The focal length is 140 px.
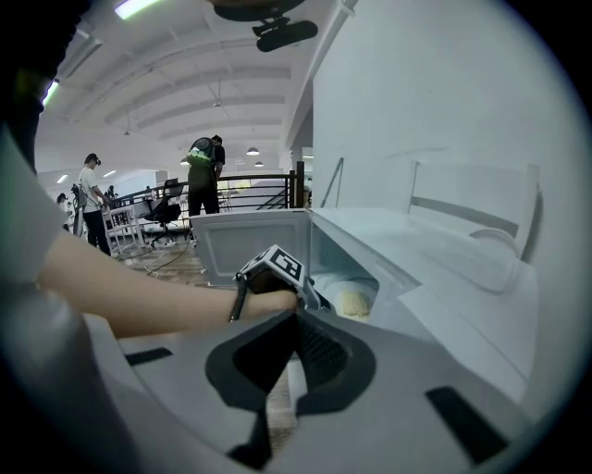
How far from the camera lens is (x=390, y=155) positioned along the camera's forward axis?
0.436 metres

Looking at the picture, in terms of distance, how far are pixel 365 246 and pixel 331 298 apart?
23.9 cm

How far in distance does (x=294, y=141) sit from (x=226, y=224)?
4061mm

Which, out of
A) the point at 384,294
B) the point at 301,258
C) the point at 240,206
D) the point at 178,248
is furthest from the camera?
the point at 240,206

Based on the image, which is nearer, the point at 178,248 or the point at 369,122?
the point at 369,122

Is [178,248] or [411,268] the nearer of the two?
[411,268]

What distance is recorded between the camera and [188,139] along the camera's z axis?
413.1 centimetres

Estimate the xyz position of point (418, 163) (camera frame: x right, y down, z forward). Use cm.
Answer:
(37.1, -23.2, 31.8)

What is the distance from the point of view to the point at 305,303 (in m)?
0.186

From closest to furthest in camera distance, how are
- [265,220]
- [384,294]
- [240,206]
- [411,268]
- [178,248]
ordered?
[411,268] → [384,294] → [265,220] → [178,248] → [240,206]

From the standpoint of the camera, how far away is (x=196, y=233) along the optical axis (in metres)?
0.356

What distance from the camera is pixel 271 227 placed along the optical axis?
0.380 m

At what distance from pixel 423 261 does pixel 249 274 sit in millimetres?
202

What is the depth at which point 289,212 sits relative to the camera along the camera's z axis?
36.9 cm

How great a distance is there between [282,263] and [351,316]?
217mm

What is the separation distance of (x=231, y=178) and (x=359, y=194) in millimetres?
2365

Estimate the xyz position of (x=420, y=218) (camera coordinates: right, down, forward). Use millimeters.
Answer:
(364, -63, 334)

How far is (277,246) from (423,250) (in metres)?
0.203

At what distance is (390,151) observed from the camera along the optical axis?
43.1 centimetres

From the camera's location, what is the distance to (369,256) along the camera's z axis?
14.5 centimetres

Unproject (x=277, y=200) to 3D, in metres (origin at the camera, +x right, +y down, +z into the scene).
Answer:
(-0.445, -0.848, 2.978)

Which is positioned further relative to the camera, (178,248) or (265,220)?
(178,248)

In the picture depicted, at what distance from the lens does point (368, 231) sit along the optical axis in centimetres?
19.2
